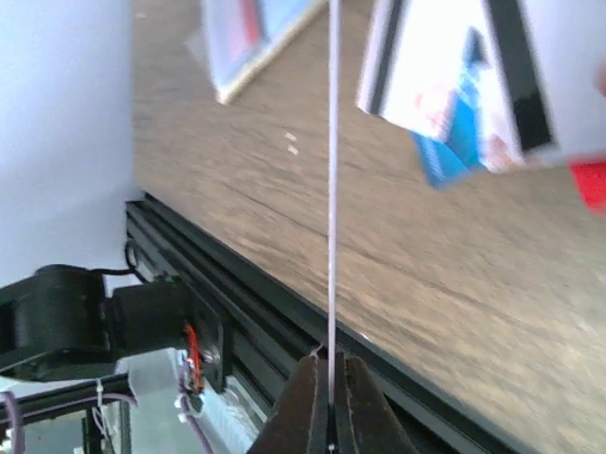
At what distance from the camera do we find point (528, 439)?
154mm

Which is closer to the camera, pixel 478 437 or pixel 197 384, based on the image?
pixel 478 437

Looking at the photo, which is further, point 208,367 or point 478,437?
point 208,367

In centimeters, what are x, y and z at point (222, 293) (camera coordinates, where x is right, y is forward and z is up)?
(-6.4, 38.1, -5.3)

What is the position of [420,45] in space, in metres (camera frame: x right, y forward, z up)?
(0.046, 0.179, 0.071)

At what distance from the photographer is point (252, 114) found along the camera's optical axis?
1.025 feet

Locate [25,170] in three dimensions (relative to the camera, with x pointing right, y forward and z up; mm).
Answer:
(-369, 629, 76)

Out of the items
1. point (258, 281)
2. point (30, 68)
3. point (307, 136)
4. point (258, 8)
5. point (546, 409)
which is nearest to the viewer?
point (546, 409)

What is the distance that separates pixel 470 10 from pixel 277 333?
0.225 metres

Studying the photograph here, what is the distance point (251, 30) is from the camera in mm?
285

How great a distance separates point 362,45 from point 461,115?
70 mm

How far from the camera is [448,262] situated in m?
0.178

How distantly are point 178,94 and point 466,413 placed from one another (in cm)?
37.9

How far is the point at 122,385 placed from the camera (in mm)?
744

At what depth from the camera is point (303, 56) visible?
254mm

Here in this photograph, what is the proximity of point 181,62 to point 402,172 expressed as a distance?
1.017 feet

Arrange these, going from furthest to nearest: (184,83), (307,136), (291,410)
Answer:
(184,83), (307,136), (291,410)

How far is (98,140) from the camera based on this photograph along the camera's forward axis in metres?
0.664

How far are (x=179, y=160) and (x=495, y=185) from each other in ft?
1.168

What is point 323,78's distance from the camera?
239mm

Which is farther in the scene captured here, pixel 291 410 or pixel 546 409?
pixel 546 409

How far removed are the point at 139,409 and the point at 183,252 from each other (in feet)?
1.233

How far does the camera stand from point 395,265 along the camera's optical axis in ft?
0.672
